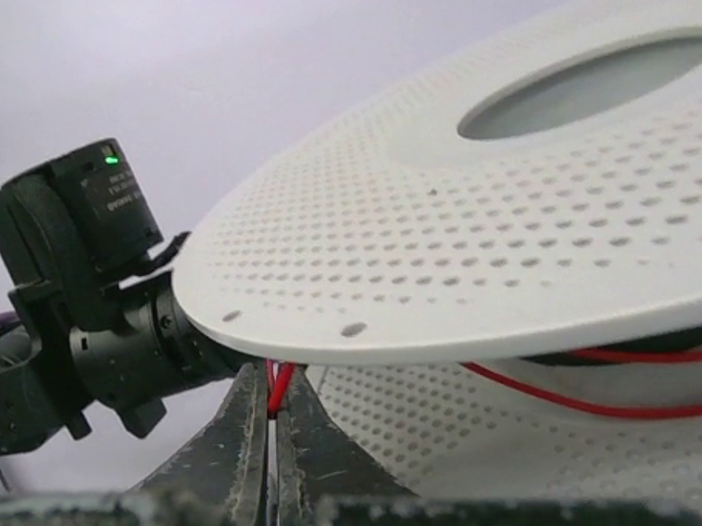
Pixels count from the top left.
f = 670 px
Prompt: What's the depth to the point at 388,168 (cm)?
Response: Somewhere near 15.6 cm.

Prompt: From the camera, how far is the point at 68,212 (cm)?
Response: Close to 27.0 cm.

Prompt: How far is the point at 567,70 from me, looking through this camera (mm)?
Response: Maybe 176 mm.

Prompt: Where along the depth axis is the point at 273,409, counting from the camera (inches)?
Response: 4.4 in or so.

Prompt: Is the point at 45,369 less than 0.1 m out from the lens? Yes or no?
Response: no

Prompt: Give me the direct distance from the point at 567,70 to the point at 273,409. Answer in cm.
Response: Best guess: 11.8 cm.

